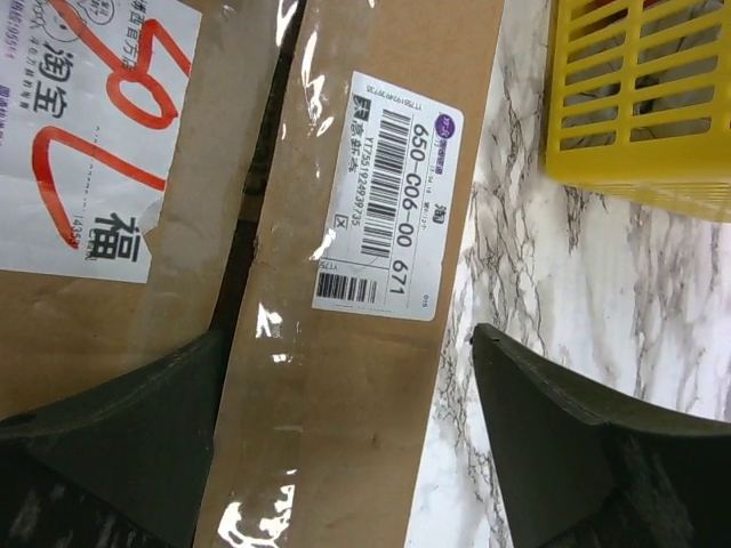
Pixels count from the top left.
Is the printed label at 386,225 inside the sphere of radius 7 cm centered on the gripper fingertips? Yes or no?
Yes.
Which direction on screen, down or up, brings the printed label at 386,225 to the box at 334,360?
Down.
